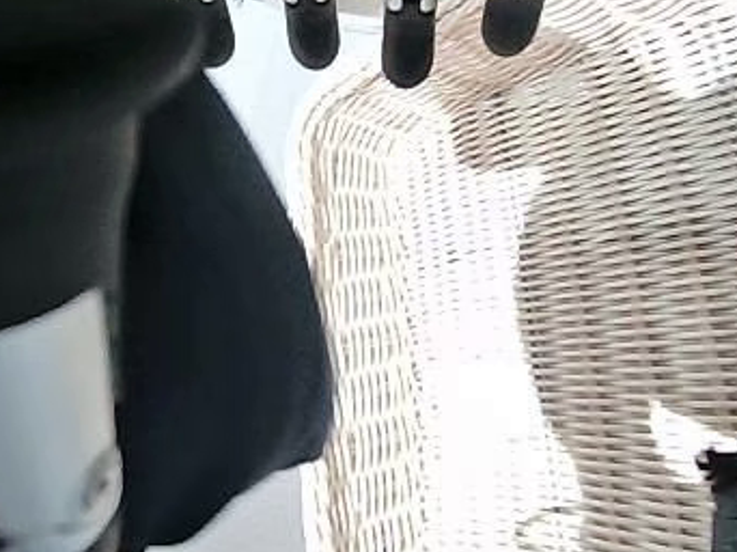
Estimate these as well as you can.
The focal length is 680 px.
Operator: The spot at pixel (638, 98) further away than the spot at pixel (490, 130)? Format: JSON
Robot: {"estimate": false}
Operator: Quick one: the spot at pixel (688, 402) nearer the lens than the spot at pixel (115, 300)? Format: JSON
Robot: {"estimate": false}
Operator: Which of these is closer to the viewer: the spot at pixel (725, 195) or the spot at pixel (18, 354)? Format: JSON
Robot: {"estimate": "spot at pixel (18, 354)"}
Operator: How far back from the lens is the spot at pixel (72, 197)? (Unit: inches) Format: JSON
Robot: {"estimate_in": 2.4}
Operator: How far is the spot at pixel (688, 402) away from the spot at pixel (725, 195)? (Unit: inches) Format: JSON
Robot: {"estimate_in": 3.6}
